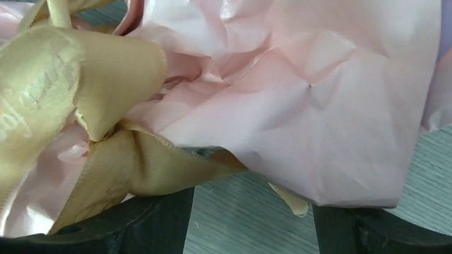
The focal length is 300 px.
To line up with the tan ribbon at (62, 73), the gripper must shift left.
